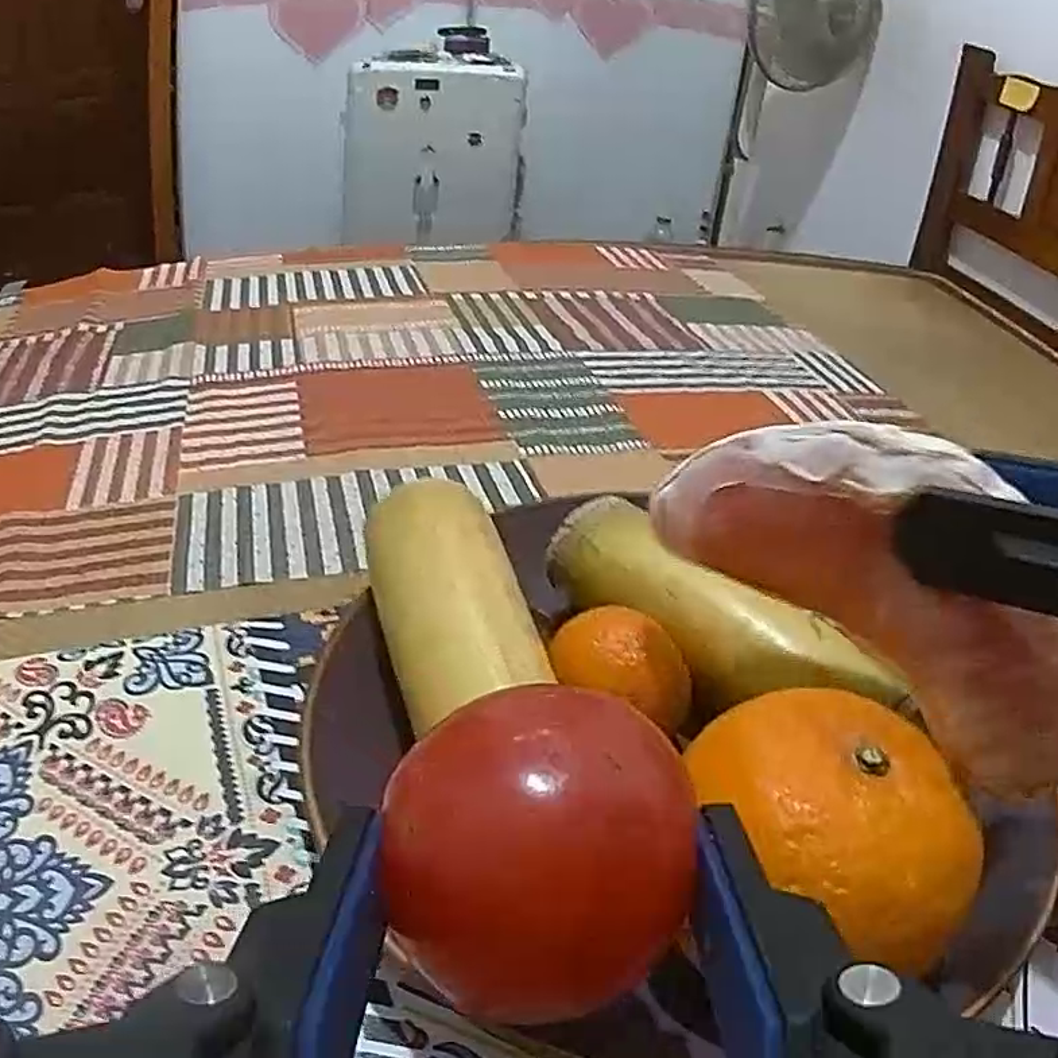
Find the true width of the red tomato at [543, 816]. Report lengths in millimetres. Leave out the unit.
42
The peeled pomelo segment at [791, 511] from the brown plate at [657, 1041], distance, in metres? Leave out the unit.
0.104
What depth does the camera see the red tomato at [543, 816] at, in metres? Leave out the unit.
0.101
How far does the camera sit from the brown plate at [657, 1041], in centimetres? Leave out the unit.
13.9
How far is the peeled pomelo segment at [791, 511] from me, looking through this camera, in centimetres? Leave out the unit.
15.6
